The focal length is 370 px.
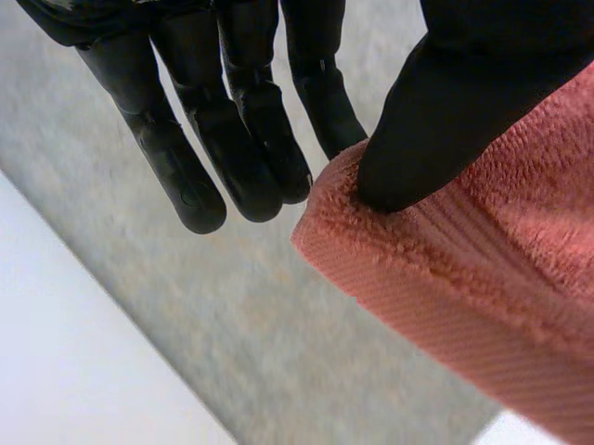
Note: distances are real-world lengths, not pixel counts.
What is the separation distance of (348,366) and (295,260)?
0.212 metres

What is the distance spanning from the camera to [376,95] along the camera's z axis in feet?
2.337

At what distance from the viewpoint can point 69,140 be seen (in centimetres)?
73.2

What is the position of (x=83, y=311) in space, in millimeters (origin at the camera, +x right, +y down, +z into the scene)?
(-347, 141, 587)

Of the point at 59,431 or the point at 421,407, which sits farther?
the point at 421,407

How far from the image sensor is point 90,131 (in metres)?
0.732

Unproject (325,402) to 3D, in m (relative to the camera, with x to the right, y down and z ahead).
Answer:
(0.049, 0.316, 0.645)

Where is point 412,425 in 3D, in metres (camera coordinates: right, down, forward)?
(0.201, 0.350, 0.633)

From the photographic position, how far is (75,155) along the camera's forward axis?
2.387 ft

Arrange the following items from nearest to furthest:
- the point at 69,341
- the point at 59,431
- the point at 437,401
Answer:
the point at 59,431 < the point at 69,341 < the point at 437,401

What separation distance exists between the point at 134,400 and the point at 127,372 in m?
0.053

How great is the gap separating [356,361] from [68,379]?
444 millimetres

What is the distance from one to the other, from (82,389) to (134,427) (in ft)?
0.275

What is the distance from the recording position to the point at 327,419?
64.2 cm

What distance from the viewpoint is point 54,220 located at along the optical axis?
712 mm

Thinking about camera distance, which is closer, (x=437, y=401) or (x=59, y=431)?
(x=59, y=431)

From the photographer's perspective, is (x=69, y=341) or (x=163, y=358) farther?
(x=163, y=358)

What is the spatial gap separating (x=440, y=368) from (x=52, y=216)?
2.591 ft

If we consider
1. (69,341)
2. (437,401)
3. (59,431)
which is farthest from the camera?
(437,401)

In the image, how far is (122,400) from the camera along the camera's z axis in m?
0.498

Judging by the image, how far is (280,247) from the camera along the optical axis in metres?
0.684

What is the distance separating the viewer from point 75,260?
686mm

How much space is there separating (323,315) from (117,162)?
1.648 ft
